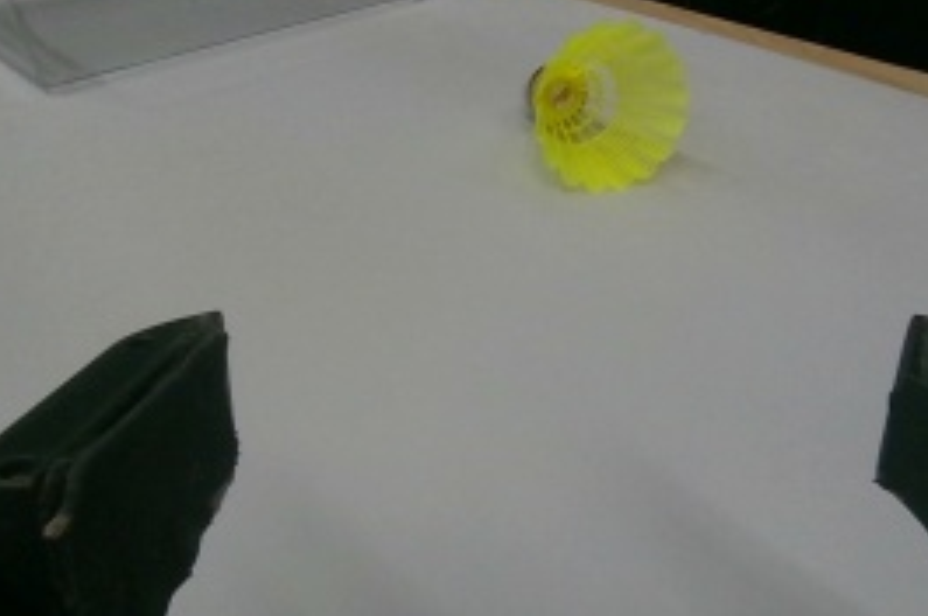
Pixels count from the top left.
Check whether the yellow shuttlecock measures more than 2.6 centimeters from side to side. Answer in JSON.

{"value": true}

